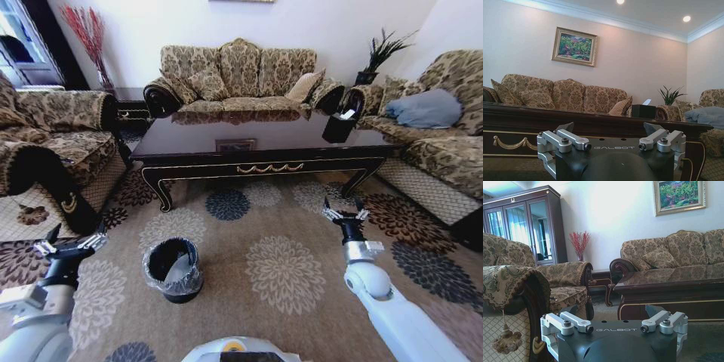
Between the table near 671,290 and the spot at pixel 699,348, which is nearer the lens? The table near 671,290
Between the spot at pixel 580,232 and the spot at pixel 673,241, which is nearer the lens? The spot at pixel 673,241
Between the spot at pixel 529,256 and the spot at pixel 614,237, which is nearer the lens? The spot at pixel 529,256
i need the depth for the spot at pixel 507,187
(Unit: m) 2.93 metres
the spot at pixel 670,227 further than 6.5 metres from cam No
